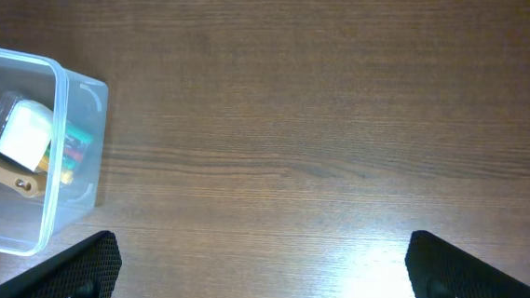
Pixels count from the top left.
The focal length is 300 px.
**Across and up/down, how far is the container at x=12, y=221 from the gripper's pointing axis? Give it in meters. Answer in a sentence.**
Shift 0.315 meters left and 0.186 meters down.

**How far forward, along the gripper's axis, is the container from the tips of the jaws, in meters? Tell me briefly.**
Approx. 0.228 meters.

